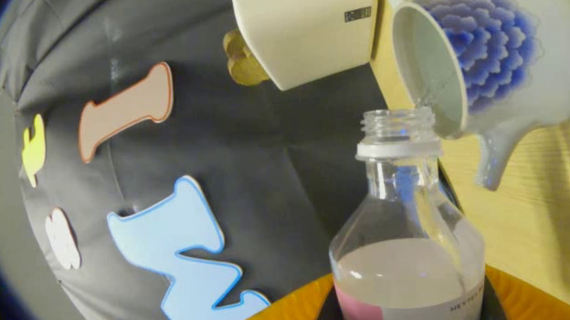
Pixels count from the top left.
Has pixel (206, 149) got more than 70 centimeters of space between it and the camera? no
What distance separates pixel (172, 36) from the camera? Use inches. 19.2 inches
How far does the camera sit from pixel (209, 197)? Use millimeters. 519 millimeters
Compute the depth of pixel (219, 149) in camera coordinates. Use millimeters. 504 millimeters
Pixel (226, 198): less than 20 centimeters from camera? no
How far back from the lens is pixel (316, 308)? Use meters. 0.107 meters
